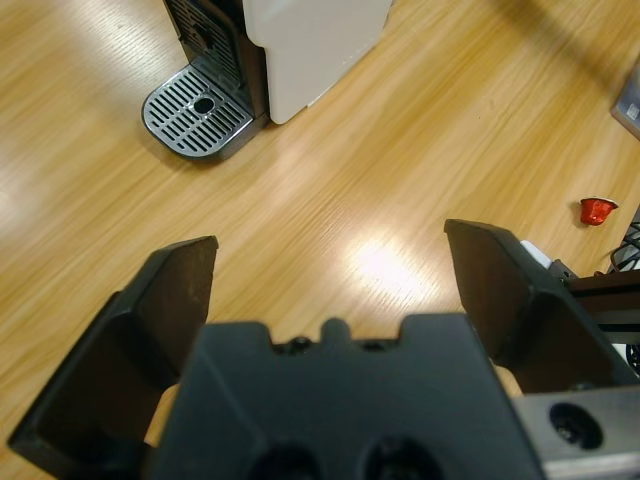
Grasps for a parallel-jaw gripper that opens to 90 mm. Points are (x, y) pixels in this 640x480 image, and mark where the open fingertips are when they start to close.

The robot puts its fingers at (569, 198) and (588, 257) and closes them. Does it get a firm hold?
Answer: No

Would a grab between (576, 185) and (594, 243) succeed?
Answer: Yes

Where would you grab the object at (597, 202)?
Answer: [[577, 192], [596, 235]]

